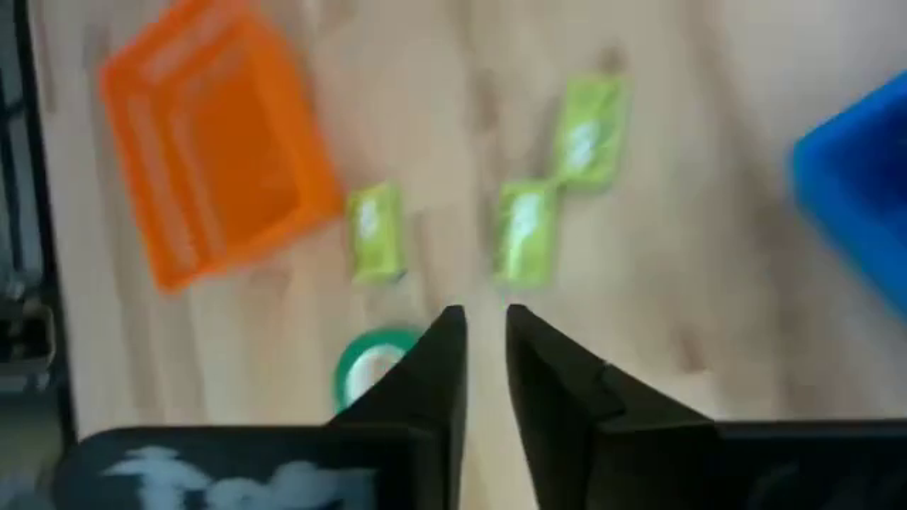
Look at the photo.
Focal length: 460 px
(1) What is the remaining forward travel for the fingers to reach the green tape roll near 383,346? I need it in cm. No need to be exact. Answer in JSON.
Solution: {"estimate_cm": 12}
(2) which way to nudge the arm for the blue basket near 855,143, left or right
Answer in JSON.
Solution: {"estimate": "right"}
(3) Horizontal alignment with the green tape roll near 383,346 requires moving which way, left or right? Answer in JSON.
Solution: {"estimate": "left"}
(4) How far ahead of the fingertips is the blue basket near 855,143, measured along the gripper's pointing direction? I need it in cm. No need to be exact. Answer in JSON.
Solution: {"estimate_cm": 7}
